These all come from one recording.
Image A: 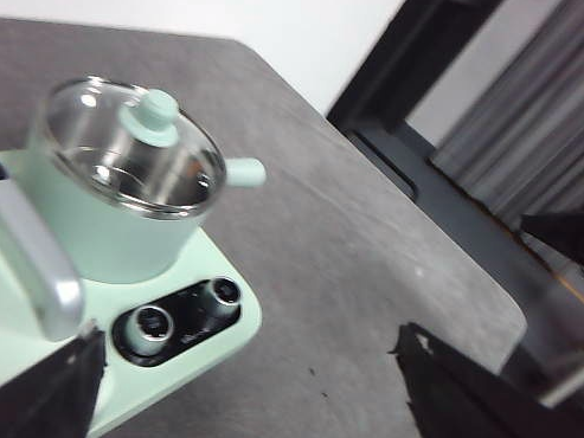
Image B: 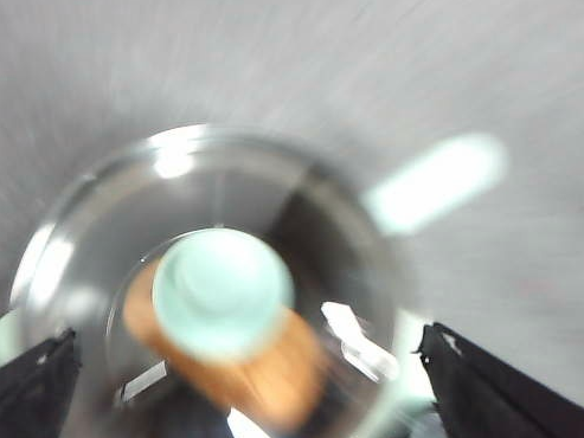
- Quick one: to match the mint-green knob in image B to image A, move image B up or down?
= up
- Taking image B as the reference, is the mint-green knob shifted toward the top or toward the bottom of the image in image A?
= toward the top
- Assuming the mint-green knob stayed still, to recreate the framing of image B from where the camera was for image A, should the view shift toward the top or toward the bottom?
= toward the top
